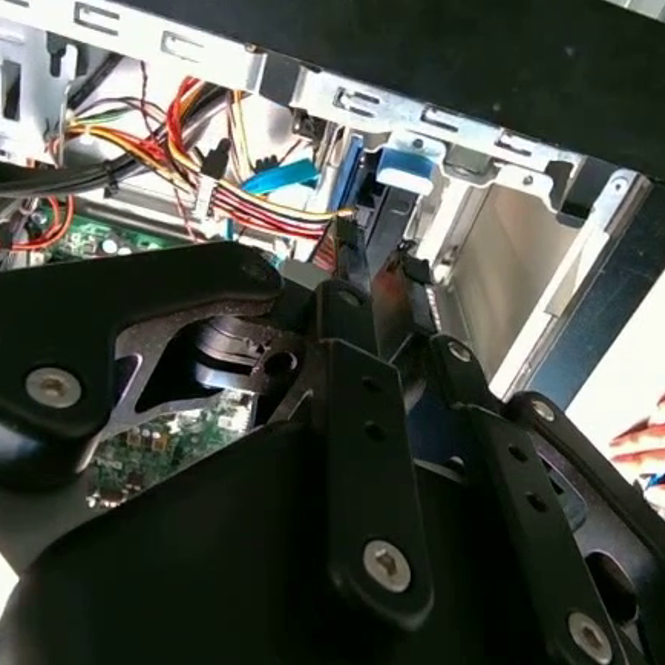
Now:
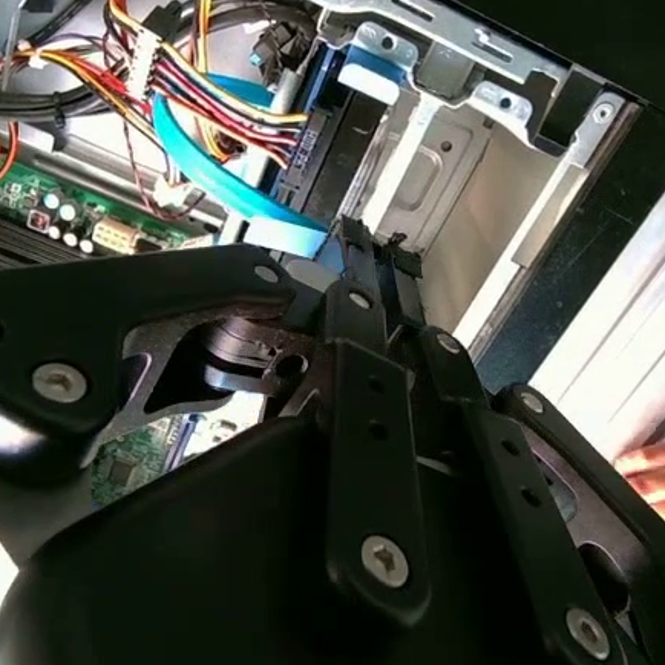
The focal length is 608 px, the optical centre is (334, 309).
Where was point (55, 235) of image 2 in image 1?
hidden
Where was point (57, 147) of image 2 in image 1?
[108, 194]
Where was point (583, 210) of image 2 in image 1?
[604, 271]
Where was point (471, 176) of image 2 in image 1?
hidden
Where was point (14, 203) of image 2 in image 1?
[75, 250]
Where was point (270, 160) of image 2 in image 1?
[320, 241]
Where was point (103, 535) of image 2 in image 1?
on the gripper
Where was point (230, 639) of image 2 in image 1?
on the gripper
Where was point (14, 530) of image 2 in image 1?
on the gripper
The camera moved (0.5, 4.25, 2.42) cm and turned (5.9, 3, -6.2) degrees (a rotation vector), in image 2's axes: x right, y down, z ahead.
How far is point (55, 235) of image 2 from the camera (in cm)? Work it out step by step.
Match in image 1: hidden, so can't triangulate
Depth ≈ 32.8 cm
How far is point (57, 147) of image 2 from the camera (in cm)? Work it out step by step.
Match in image 1: (108, 194)
Lens distortion: small
Without the rotation = (108, 194) rotated by (-5.9, -3, 6.2) degrees = (86, 231)
Shift in y = 231 - 147 = 84 px
Pixels from centre = 231 - 309 = -78 px
Depth = (focal length * move down - pixels from centre * move ahead) / shift = (608 * 4.25 - (-78) * 2.42) / 84 = (2584 - (-188.76)) / 84 = 2772.76 / 84 = 33.0 cm
